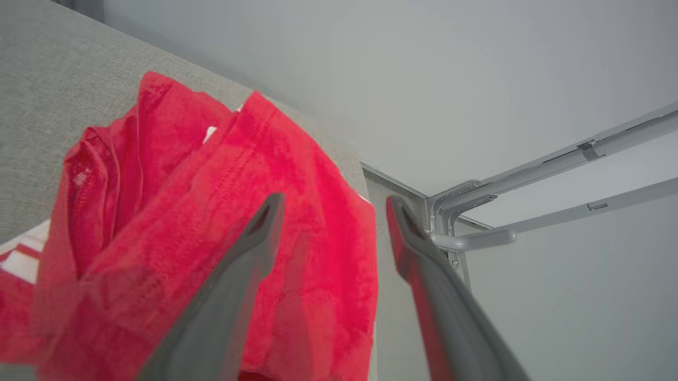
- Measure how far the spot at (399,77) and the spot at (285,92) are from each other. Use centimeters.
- 24.4 cm
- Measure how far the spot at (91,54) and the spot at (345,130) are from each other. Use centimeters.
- 52.5 cm
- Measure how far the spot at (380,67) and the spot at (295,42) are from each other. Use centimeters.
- 16.7 cm
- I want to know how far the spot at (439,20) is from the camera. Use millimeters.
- 405 mm
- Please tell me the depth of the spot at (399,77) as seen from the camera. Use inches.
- 20.4 in
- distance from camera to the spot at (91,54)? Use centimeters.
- 18.2 cm
